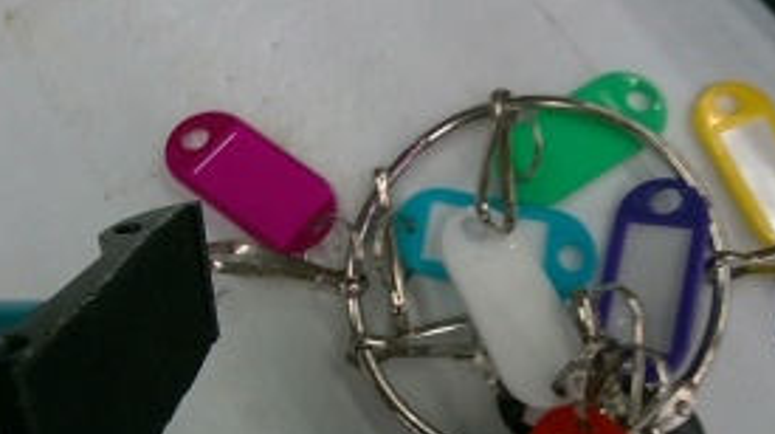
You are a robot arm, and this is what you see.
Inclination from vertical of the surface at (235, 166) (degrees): 85 degrees
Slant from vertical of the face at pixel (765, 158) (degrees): 89 degrees
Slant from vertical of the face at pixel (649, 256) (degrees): 83 degrees
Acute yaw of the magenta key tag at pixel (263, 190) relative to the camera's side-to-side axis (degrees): 38 degrees
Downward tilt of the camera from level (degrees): 75 degrees
